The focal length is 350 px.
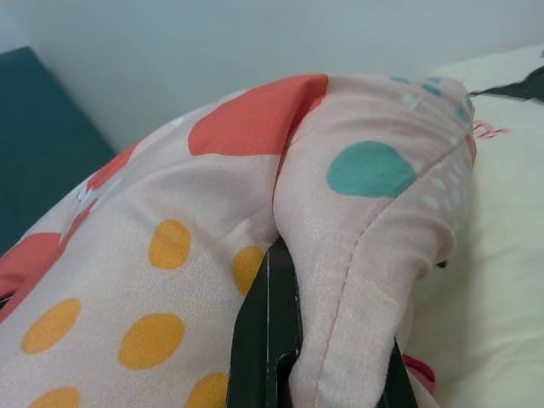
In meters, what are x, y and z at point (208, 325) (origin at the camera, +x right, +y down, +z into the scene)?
(-0.017, 0.031, 0.086)

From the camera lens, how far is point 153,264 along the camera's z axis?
0.302ft

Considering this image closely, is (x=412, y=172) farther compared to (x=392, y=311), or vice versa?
(x=412, y=172)

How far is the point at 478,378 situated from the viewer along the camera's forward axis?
10.58 inches

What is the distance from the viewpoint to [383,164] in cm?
10.2

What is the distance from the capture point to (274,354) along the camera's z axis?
0.207 ft

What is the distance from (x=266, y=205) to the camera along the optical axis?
10.8 centimetres

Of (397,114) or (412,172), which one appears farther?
(397,114)

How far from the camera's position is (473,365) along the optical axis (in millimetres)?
277

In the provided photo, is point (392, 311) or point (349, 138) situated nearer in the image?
point (392, 311)

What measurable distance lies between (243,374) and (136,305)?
0.038 m

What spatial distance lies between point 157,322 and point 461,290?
32.6 centimetres

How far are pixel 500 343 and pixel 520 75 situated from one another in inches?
20.89

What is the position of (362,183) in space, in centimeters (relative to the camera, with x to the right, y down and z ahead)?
(2.4, -0.5, 9.2)

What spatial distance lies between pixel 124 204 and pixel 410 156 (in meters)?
0.092

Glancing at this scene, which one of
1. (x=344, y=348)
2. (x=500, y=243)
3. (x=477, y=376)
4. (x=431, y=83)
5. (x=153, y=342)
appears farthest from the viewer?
(x=500, y=243)

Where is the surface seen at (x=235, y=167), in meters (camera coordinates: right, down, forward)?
(-0.012, -0.011, 0.109)

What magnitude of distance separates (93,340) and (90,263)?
0.88 inches

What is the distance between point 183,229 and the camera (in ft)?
0.325

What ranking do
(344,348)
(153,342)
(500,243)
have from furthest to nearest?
(500,243) → (153,342) → (344,348)

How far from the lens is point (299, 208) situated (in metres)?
0.091

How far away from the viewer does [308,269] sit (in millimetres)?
75

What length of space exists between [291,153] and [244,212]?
0.025 m
